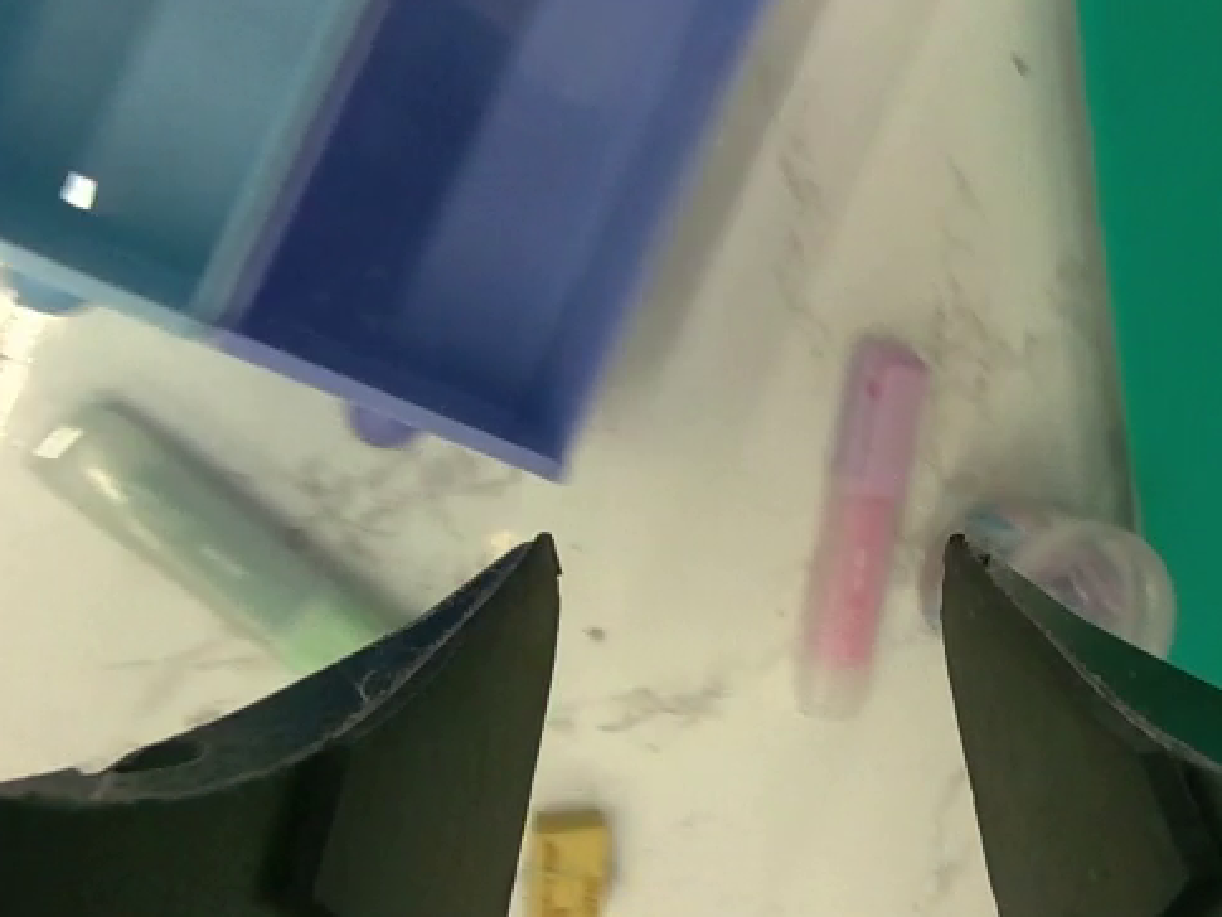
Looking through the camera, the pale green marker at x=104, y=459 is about 0.251 metres away.
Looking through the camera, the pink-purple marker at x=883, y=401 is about 0.319 metres away.
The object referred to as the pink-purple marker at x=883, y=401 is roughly 0.123 metres long.
